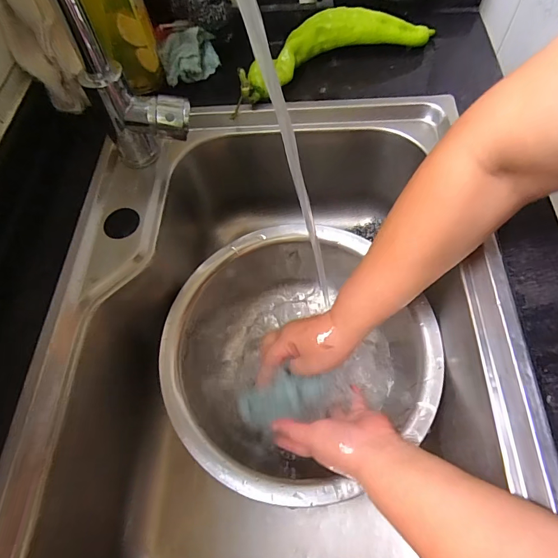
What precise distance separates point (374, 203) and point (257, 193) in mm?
172

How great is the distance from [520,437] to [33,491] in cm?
39.5

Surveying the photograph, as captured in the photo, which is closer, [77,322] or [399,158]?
[77,322]

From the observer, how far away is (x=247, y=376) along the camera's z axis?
48.2cm

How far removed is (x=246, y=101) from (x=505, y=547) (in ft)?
1.588

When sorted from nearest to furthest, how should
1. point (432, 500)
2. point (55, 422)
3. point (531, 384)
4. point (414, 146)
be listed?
point (432, 500) < point (531, 384) < point (55, 422) < point (414, 146)

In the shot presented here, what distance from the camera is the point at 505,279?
0.349 metres

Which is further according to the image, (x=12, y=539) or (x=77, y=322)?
(x=77, y=322)

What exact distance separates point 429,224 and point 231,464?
0.971 ft

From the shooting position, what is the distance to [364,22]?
0.475 m

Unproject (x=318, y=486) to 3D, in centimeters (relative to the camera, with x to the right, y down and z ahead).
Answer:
(3.8, 19.9, 38.0)

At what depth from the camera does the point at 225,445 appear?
44.6cm

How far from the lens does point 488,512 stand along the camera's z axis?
0.862 ft

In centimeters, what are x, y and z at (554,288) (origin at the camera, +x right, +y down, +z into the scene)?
(24.7, 0.8, 34.9)

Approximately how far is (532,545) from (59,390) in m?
0.377

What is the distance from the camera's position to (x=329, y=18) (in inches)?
18.82

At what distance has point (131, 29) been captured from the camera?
44.7cm

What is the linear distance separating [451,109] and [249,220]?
308mm

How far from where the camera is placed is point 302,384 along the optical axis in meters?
0.437

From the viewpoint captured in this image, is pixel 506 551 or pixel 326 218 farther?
pixel 326 218

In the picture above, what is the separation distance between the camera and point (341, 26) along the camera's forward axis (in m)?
0.475

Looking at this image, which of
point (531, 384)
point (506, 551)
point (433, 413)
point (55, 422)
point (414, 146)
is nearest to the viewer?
point (506, 551)

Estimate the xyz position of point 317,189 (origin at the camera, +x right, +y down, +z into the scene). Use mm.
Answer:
(56, -132, 559)
